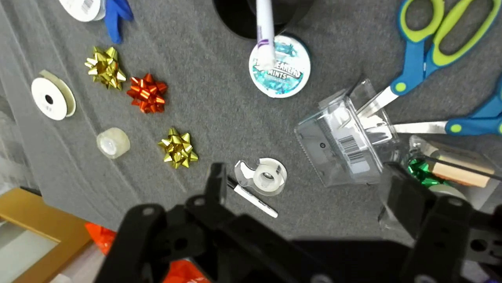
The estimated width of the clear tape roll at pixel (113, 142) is 5 cm.
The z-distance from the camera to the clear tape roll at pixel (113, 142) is 51 cm.
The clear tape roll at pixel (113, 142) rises 3 cm from the work surface.
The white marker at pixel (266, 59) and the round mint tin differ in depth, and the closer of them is the white marker.
